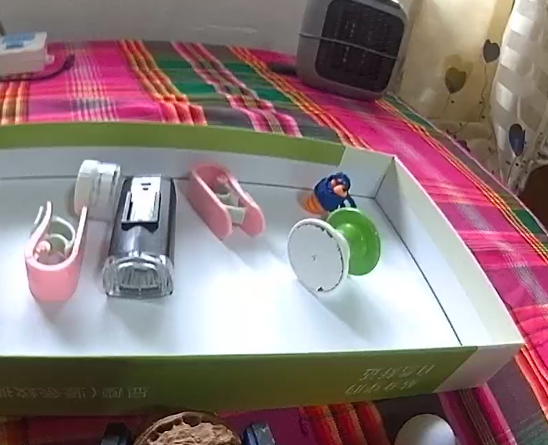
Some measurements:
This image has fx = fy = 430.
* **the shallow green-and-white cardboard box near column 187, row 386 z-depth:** 11.8 cm
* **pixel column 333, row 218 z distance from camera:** 20.9 cm
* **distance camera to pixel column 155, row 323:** 15.7 cm
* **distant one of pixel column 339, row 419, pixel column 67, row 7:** pixel column 67, row 7
